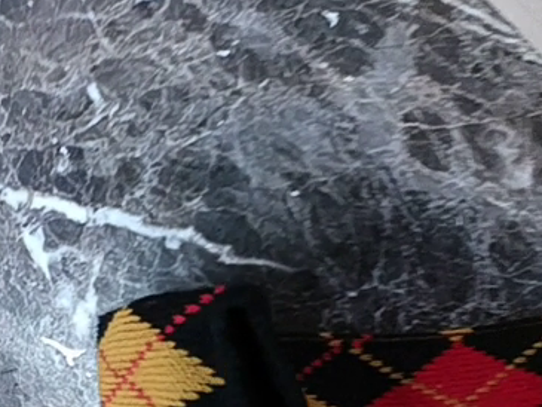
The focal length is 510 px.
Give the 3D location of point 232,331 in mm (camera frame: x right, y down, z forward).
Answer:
(-8, 27, 103)

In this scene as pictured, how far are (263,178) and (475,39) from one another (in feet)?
0.258

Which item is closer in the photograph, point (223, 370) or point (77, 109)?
point (223, 370)

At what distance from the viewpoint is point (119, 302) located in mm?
153

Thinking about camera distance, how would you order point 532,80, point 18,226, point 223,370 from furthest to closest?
point 18,226, point 532,80, point 223,370

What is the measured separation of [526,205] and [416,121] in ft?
0.133

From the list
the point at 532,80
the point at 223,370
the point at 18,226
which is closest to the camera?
the point at 223,370

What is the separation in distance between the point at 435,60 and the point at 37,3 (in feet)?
0.479

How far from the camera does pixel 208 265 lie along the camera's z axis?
14.9 cm

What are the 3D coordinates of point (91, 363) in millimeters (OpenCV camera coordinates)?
(-59, 51, 153)

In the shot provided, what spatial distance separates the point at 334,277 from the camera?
0.468ft

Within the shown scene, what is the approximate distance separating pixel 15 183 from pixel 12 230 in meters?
0.017

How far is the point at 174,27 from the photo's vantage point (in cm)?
16.1

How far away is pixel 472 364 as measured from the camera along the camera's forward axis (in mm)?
126

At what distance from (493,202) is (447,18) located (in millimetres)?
58

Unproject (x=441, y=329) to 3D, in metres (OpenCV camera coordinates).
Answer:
(0.048, 0.035, 0.135)

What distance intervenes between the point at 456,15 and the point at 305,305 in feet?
0.329

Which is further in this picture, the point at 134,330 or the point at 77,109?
the point at 77,109

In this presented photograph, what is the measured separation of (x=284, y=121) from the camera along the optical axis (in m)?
0.150

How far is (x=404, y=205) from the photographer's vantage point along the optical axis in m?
0.141

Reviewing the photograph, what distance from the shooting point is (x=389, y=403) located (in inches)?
5.08

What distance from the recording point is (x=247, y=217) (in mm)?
149

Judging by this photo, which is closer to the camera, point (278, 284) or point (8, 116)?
point (278, 284)
